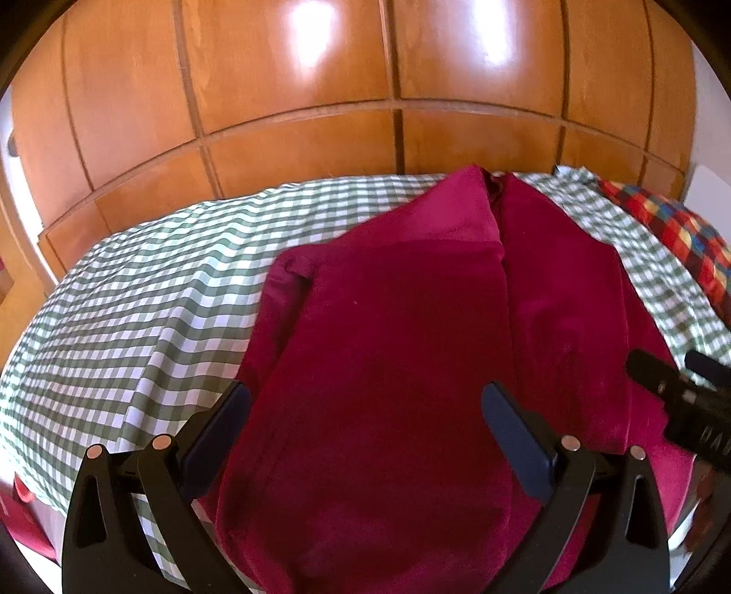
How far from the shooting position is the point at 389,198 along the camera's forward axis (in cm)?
39.8

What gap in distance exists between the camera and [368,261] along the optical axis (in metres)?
0.237

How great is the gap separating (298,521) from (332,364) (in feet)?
0.309

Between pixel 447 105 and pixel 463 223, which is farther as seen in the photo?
pixel 447 105

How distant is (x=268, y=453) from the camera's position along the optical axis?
128mm

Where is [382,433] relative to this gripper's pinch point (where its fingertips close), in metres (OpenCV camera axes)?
(0.010, 0.029, 0.005)

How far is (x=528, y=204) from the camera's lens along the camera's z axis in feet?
0.949

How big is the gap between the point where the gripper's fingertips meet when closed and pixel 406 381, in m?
0.037

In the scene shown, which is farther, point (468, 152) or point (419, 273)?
point (468, 152)

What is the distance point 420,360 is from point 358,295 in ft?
0.234

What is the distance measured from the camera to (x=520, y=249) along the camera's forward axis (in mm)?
240

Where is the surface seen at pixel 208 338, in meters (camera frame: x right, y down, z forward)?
(-0.142, 0.026, 0.228)

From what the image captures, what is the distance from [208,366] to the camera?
20.7 cm

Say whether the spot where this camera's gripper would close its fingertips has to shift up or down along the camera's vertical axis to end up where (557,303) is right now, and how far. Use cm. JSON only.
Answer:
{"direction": "up", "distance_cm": 3.9}

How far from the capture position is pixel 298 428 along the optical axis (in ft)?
0.457

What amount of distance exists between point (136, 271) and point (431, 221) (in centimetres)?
41.8

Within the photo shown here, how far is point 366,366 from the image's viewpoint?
0.167 m

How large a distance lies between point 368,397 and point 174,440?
107 mm

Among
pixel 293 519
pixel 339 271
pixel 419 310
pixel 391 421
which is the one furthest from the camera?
pixel 339 271

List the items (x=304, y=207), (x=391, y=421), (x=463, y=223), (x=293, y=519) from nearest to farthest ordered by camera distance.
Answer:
(x=293, y=519), (x=391, y=421), (x=463, y=223), (x=304, y=207)

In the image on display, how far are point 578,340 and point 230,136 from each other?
644 millimetres

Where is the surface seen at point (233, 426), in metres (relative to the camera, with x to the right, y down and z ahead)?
(-0.048, 0.043, 0.089)

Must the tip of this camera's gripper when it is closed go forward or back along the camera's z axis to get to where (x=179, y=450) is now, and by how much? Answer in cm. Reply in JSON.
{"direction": "back", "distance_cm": 6.9}

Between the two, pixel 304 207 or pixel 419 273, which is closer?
pixel 419 273

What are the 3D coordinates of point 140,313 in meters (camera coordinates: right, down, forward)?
(-0.269, 0.005, 0.260)

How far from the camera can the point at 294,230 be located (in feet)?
1.119

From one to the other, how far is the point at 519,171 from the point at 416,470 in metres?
0.647
